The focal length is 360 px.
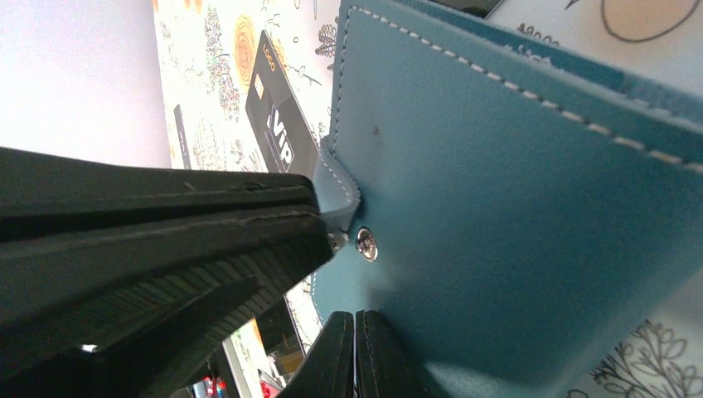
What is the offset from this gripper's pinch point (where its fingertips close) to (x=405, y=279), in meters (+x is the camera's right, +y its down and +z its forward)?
(0.010, -0.017, -0.017)

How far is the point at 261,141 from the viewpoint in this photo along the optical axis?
190 mm

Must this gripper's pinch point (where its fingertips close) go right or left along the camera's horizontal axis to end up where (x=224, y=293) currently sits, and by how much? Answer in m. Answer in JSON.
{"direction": "left", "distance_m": 0.028}

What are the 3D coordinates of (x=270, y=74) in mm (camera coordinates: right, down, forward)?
(-38, -59, 163)

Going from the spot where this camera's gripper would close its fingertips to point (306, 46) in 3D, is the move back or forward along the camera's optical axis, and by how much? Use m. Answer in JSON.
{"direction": "forward", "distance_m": 0.035}

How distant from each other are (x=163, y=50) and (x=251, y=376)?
0.386 meters

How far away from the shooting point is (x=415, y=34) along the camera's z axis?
2.39 inches

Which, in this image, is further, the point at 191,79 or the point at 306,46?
the point at 191,79

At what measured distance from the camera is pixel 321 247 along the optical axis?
71 millimetres

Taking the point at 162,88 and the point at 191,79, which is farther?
the point at 162,88

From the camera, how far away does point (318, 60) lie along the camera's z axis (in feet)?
0.411

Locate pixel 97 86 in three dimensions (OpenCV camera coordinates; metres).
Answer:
(-0.350, -0.158, 0.481)

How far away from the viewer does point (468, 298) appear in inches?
2.54

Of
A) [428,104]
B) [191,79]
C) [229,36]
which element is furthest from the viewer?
[191,79]

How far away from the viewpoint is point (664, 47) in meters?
0.048

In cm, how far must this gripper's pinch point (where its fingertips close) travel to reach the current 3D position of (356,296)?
0.9

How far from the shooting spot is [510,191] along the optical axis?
0.173ft

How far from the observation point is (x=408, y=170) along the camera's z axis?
0.069 metres

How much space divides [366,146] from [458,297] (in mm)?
36

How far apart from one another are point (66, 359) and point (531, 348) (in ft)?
0.297

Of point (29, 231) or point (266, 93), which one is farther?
point (266, 93)

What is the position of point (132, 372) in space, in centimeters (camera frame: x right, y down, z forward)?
(-4.8, 3.7, 7.7)

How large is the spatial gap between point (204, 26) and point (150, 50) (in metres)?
0.308

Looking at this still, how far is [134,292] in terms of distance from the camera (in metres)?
0.052

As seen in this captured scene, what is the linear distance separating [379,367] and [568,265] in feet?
0.115

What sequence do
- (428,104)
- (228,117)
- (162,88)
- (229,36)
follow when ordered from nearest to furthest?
(428,104)
(229,36)
(228,117)
(162,88)

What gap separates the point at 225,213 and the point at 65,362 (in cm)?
4.9
